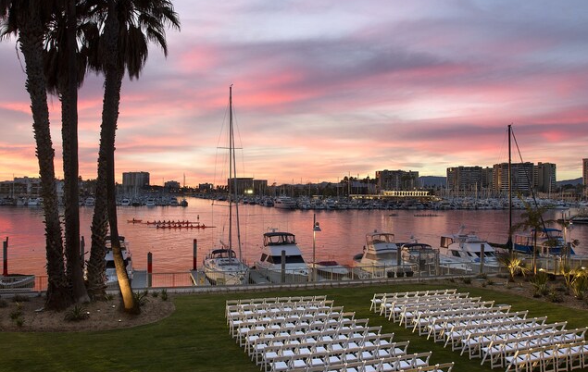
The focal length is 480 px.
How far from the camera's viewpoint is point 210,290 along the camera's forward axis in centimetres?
2121

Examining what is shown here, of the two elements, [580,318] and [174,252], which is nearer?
[580,318]

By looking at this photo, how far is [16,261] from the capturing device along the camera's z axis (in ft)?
171

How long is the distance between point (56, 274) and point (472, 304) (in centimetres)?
1424

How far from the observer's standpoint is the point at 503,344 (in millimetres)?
12101

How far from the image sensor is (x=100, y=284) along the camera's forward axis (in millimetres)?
17114

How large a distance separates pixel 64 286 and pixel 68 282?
0.65ft

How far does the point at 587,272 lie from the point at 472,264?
806 centimetres

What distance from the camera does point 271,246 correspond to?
117ft

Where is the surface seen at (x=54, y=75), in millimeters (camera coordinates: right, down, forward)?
(-9072, -4181, 17996)

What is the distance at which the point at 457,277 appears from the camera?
83.5 feet

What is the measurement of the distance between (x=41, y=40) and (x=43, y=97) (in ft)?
6.14

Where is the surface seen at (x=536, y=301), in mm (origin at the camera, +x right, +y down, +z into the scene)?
(10111, 4810, 20369)

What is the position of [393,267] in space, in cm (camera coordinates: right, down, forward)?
(534, 443, 2621)

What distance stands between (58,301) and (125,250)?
2324cm

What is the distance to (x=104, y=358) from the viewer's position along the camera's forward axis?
11.9m

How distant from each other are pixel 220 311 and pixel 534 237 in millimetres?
18841

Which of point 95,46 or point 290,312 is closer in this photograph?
point 290,312

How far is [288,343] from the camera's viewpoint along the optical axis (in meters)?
11.2

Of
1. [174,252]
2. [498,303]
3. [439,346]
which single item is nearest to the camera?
[439,346]

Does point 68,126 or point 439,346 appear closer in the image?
point 439,346

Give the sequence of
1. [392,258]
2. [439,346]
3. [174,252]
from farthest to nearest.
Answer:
[174,252], [392,258], [439,346]

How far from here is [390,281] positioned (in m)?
24.7
